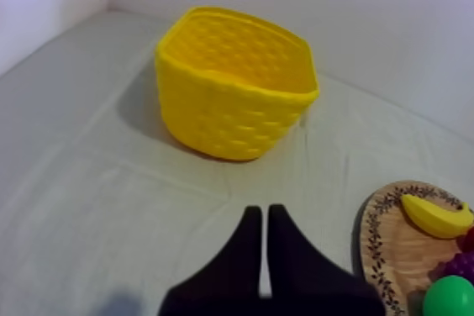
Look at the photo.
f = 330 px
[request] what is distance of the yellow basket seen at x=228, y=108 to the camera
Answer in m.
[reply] 0.335
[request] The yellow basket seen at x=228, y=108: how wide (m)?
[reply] 0.173
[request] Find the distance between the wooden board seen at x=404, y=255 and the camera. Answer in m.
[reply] 0.374
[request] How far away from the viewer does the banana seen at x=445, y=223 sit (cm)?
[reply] 39.3
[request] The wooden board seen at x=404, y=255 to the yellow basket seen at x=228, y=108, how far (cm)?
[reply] 28.2
